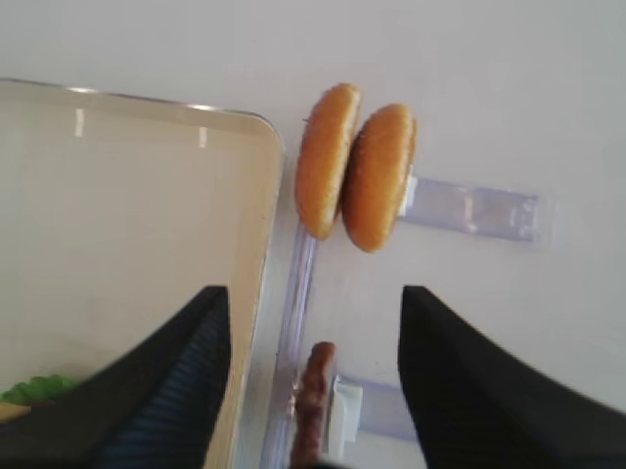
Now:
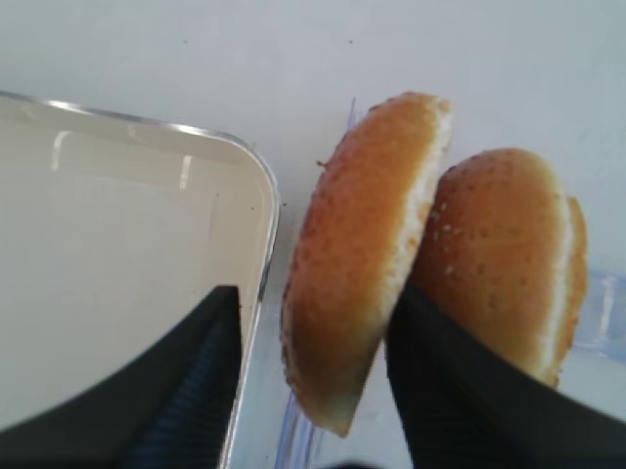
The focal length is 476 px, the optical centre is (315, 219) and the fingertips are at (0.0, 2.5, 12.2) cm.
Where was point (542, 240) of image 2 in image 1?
[396, 132]
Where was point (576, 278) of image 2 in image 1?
[410, 145]
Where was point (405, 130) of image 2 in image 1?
[339, 99]
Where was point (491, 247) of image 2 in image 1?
[377, 139]
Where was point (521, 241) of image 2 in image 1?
[389, 134]
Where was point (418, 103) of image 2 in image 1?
[344, 88]
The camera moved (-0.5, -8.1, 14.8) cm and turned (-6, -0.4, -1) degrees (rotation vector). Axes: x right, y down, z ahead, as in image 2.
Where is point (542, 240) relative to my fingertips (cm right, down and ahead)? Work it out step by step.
Same point in image 1: (396, 132)
Lens distortion: small
Corrected for the turn = (396, 132) rotated by (6, 0.4, 1) degrees = (403, 81)
Disparity in y = 81 − 240 = -159 px
Pixels from centre = 81 − 219 = -138 px
Depth = (focal length × move down − pixels from centre × move ahead) / disparity = (476 × (-8.1) − (-138) × 14.8) / (-159) = (-3855.6 − (-2042.4)) / (-159) = -1813.2 / (-159) = 11.4 cm
Right of the camera = (x − centre x) × depth / focal length = (542 − 315) × 11.4 / 476 = 5.4 cm
Down from the camera = (y − centre y) × depth / focal length = (240 − 219) × 11.4 / 476 = 0.5 cm
Offset = (right, down, depth) − fingertips = (5.4, 0.5, 11.4) − (0.0, 2.5, 12.2) = (5.4, -2.0, -0.8) cm
Would the fingertips close on that exact spot? no
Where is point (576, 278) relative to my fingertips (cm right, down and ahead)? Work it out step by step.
Same point in image 1: (410, 145)
Lens distortion: small
Corrected for the turn = (410, 145) rotated by (6, 0.4, 1) degrees = (417, 95)
Disparity in y = 95 − 278 = -183 px
Pixels from centre = 95 − 219 = -124 px
Depth = (focal length × move down − pixels from centre × move ahead) / disparity = (476 × (-8.1) − (-124) × 14.8) / (-183) = (-3855.6 − (-1835.2)) / (-183) = -2020.4 / (-183) = 11.0 cm
Right of the camera = (x − centre x) × depth / focal length = (576 − 315) × 11.0 / 476 = 6.0 cm
Down from the camera = (y − centre y) × depth / focal length = (278 − 219) × 11.0 / 476 = 1.4 cm
Offset = (right, down, depth) − fingertips = (6.0, 1.4, 11.0) − (0.0, 2.5, 12.2) = (6.0, -1.1, -1.2) cm
Would the fingertips close on that exact spot? no
